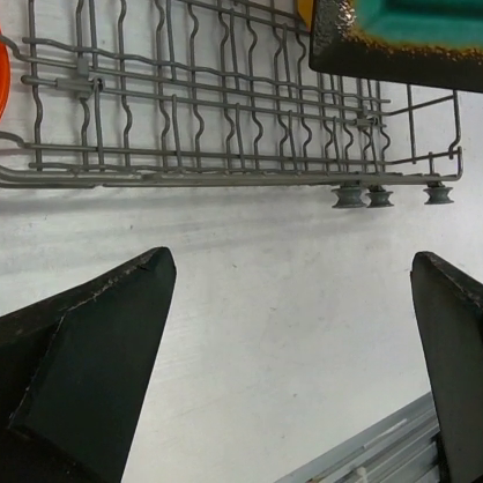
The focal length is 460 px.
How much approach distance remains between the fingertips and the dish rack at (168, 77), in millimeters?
224
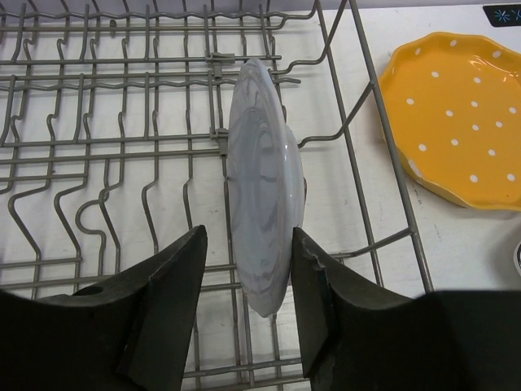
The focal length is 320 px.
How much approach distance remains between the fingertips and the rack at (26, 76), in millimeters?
185
